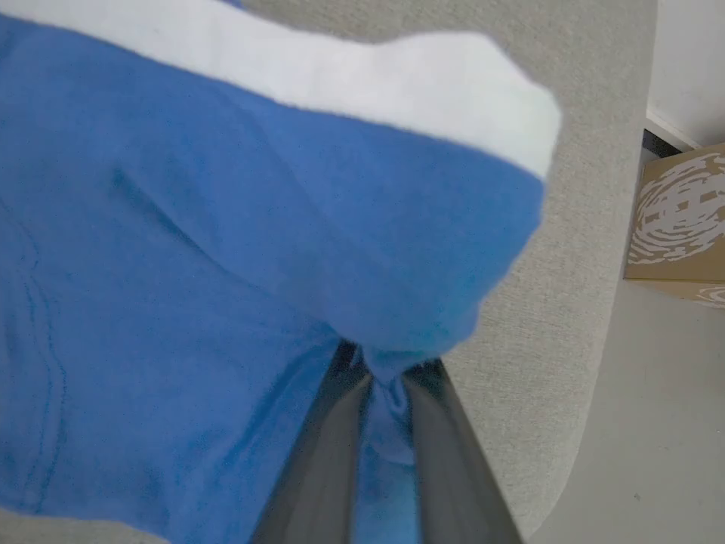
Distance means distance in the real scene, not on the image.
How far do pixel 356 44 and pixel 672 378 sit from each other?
3.135 ft

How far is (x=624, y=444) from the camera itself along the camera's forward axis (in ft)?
2.230

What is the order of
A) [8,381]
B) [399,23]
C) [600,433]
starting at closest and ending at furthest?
[8,381]
[399,23]
[600,433]

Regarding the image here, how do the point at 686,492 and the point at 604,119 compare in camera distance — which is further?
the point at 686,492

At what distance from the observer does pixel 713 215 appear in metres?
0.561

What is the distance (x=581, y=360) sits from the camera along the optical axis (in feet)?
0.724

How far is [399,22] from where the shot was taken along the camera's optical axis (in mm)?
173

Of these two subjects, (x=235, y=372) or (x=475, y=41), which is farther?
(x=475, y=41)

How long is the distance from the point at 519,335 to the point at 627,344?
2.295ft

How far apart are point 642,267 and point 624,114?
0.557 meters

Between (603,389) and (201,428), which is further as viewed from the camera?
(603,389)

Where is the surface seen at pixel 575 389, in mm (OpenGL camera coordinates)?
(132, -73, -222)

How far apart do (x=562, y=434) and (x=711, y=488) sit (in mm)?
933

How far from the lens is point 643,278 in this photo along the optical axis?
660 millimetres

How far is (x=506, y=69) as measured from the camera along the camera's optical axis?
0.638ft

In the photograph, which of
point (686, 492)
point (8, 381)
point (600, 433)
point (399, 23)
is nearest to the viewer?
point (8, 381)

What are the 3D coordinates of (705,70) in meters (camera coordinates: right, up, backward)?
(0.523, 0.308, -0.513)

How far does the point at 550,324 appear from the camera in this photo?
0.207 metres

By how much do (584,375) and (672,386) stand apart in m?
0.772

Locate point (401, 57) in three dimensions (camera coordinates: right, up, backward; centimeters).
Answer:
(1.7, 9.7, -16.6)

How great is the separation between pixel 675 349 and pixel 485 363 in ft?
2.774

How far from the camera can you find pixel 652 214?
66.8 cm

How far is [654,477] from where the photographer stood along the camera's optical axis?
69.9cm
